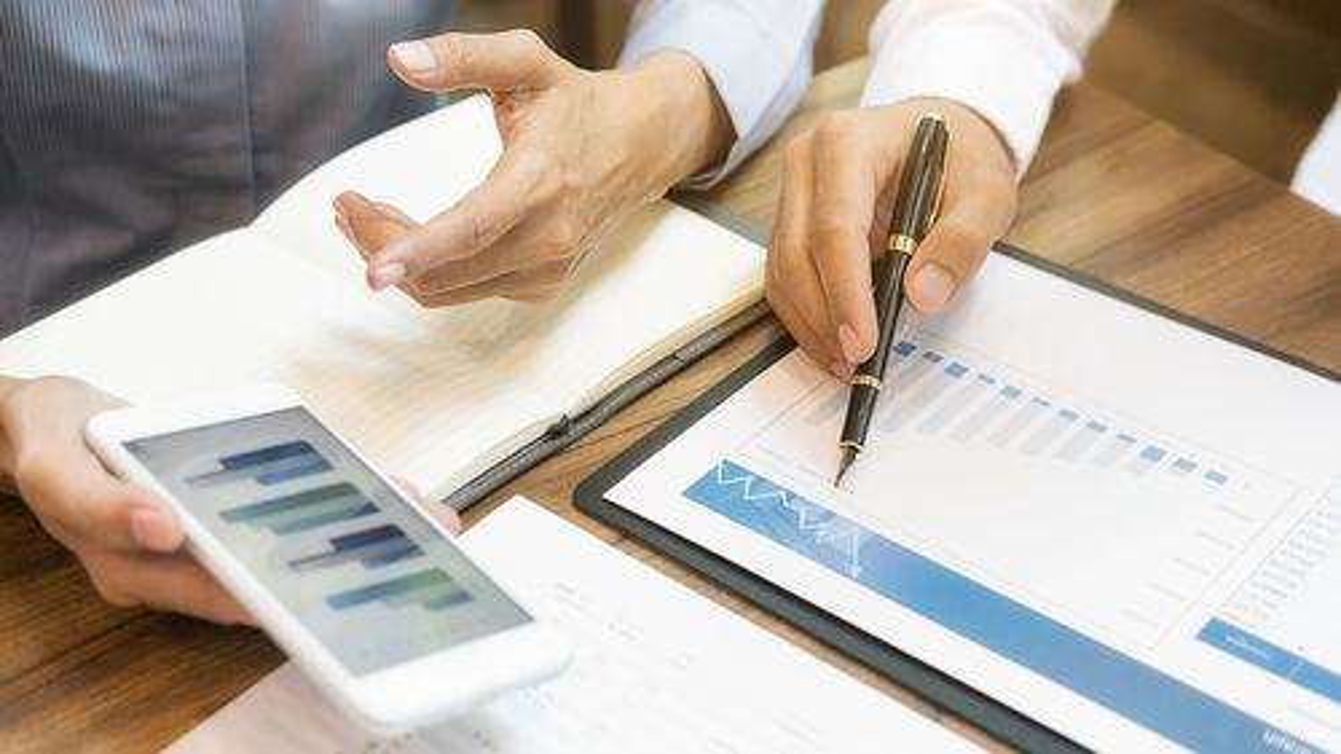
Q: What's the real length of the white smartphone at <328, 554>, longest dimension?
A: 12 centimetres
Q: Need the closer of the white smartphone at <328, 554> and the black and gold pen at <894, 269> to the camera.
A: the white smartphone
